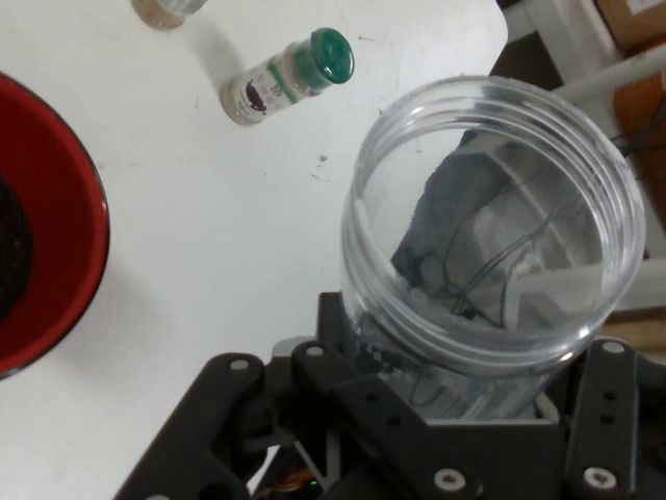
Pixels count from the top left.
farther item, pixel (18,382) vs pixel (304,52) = pixel (304,52)
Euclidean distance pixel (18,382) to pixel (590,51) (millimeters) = 1127
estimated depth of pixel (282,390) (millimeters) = 139
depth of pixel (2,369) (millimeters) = 278
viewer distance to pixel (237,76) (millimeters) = 467
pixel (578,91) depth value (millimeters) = 1108
